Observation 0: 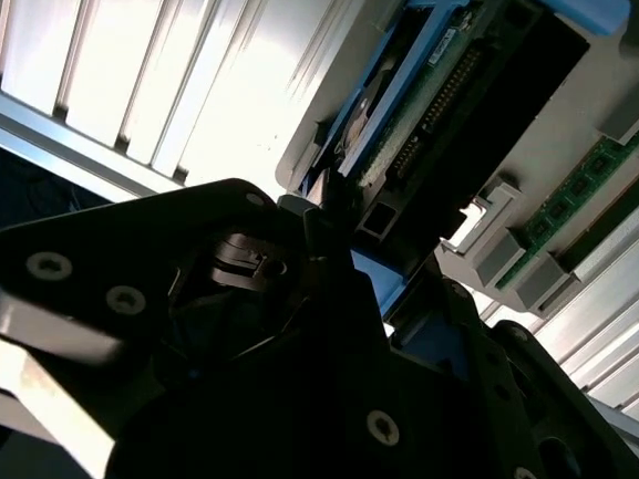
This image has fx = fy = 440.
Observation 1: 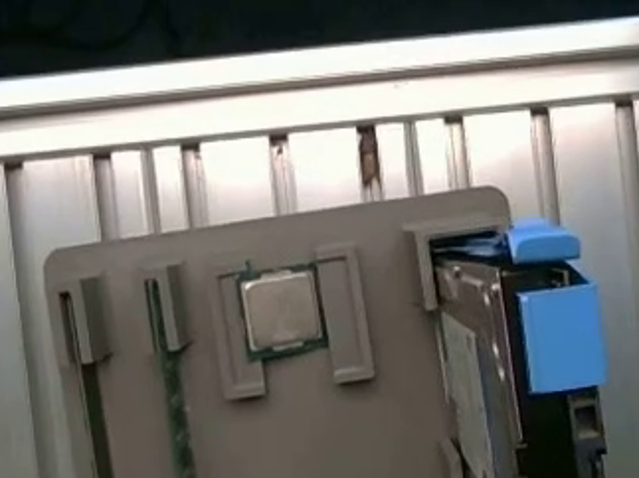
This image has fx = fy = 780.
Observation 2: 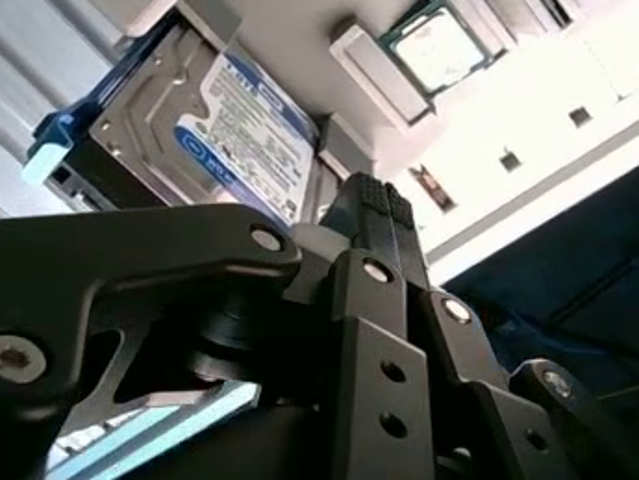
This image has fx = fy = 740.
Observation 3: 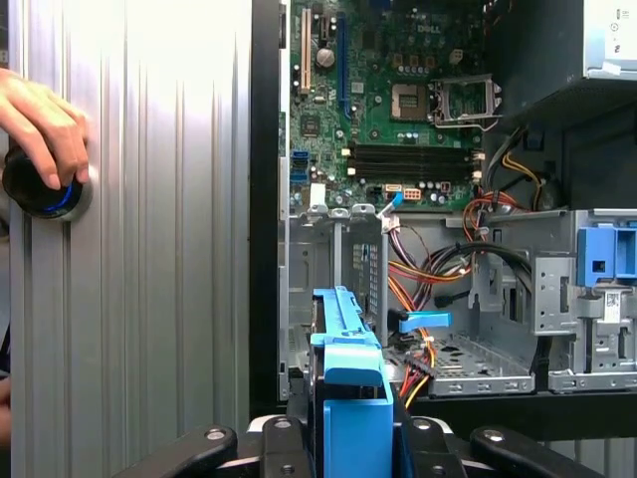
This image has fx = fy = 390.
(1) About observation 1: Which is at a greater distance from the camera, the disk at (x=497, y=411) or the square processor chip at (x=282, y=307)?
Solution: In terms of distance to the camera, between the disk at (x=497, y=411) and the square processor chip at (x=282, y=307) the larger belongs to the square processor chip.
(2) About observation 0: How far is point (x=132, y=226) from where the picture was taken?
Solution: Point (x=132, y=226) sits 8.7 cm from the camera.
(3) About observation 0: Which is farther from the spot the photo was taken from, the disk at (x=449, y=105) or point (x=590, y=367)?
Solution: For the disk at (x=449, y=105) versus point (x=590, y=367), the deeper object is point (x=590, y=367).
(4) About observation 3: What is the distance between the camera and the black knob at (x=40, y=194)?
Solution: The black knob at (x=40, y=194) sits 37.3 cm from the camera.
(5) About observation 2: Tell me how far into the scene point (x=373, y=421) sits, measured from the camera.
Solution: From where the picture was taken, point (x=373, y=421) is about 8.3 cm away.
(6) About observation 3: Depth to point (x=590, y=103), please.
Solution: Along the camera's viewing axis, point (x=590, y=103) is 36.3 cm out.
